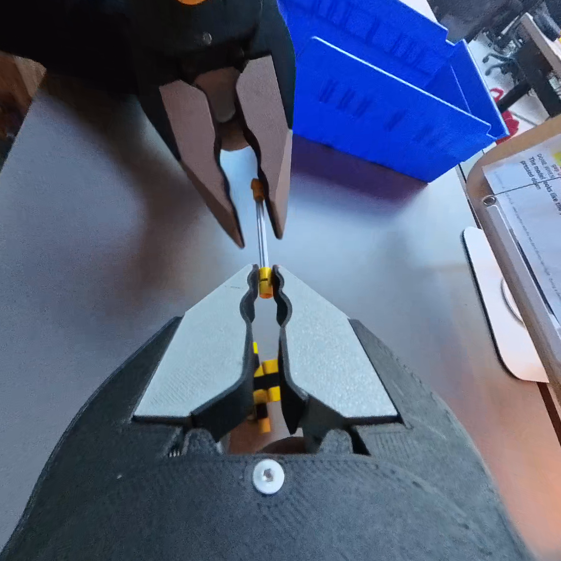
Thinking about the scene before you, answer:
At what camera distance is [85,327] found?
0.180 meters

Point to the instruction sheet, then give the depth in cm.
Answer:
(547,215), 30.3 cm

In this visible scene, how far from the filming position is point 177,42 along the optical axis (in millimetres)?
152

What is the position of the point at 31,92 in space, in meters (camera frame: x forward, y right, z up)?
(0.844, -0.800, 0.597)

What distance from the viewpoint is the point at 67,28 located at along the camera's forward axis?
224 millimetres

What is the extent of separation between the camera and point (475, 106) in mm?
408

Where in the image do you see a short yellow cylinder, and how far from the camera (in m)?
(264, 283), 0.139 m

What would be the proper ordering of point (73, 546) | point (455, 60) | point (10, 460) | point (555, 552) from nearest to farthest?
1. point (73, 546)
2. point (10, 460)
3. point (555, 552)
4. point (455, 60)

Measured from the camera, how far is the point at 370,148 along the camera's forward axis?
1.253 ft

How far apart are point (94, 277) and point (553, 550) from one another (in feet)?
1.596

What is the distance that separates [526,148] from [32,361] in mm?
515

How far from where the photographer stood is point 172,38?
151 mm

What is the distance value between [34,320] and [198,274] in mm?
116

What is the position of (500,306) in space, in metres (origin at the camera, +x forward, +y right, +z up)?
(0.382, 0.299, -0.037)

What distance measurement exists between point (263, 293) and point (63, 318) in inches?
5.86

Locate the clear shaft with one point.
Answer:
(262, 236)

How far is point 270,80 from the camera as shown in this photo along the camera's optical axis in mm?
161

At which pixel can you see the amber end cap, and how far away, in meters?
[257, 190], 0.171 meters

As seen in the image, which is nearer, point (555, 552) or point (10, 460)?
point (10, 460)

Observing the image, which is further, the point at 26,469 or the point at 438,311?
the point at 438,311

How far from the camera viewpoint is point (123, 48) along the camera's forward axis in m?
0.237
